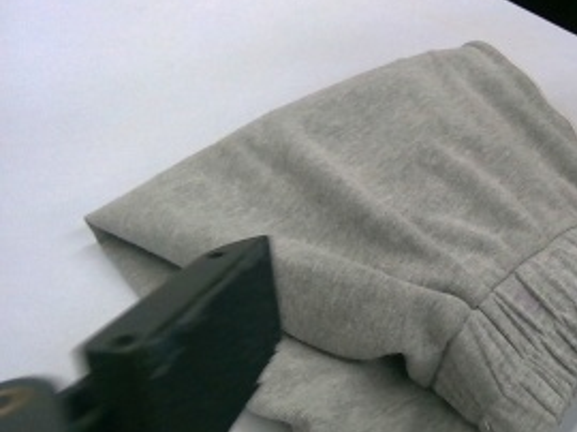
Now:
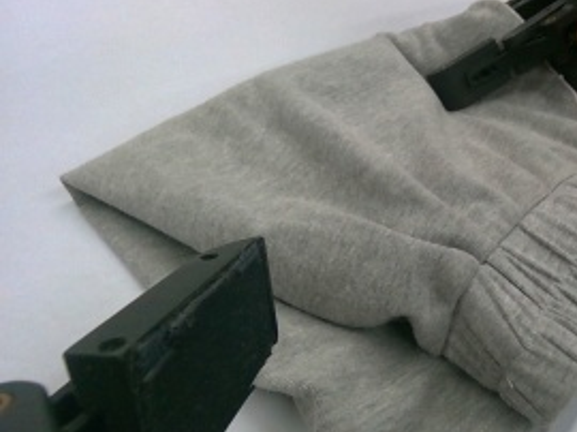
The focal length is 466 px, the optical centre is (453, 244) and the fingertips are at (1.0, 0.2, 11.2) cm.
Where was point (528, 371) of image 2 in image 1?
[504, 416]
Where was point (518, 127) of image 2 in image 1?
[520, 168]
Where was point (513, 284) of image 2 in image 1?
[499, 332]
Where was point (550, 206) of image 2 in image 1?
[546, 258]
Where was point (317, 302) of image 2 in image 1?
[320, 336]
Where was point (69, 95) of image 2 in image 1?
[93, 140]
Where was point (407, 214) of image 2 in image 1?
[405, 262]
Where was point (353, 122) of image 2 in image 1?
[357, 162]
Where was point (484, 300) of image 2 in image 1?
[470, 346]
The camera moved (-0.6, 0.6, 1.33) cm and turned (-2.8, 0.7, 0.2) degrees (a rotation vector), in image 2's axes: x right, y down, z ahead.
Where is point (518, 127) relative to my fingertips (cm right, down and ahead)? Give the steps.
Same point in image 1: (520, 168)
Lens distortion: small, but there's too little parallax to triangulate reliably
Estimated depth ≈ 23.6 cm
Right of the camera = (x - centre x) * depth / focal length = (518 - 453) * 23.6 / 466 = 3.3 cm
Down from the camera = (y - centre y) * depth / focal length = (127 - 244) * 23.6 / 466 = -5.9 cm
Offset = (right, down, depth) - fingertips = (3.3, -5.9, 23.6) - (1.0, 0.2, 11.2) = (2.3, -6.1, 12.4) cm
Would the fingertips close on that exact spot? no
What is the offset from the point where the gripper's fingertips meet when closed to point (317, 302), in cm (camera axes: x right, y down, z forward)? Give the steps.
Same point in image 1: (320, 336)
Lens distortion: small
With the camera's turn undone = (320, 336) rotated by (2.8, -0.7, -0.2) degrees = (315, 313)
Disparity in y = 313 - 302 = 11 px
Pixels from centre = 313 - 244 = 69 px
Depth = (focal length * move down - pixels from centre * move ahead) / disparity = (466 * 0.6 - 69 * 1.33) / 11 = (279.6 - 91.77) / 11 = 187.83 / 11 = 17.1 cm
Right of the camera = (x - centre x) * depth / focal length = (317 - 453) * 17.1 / 466 = -5.0 cm
Down from the camera = (y - centre y) * depth / focal length = (302 - 244) * 17.1 / 466 = 2.1 cm
Offset = (right, down, depth) - fingertips = (-5.0, 2.1, 17.1) - (1.0, 0.2, 11.2) = (-6.0, 1.9, 5.9) cm
Would the fingertips close on that exact spot? no
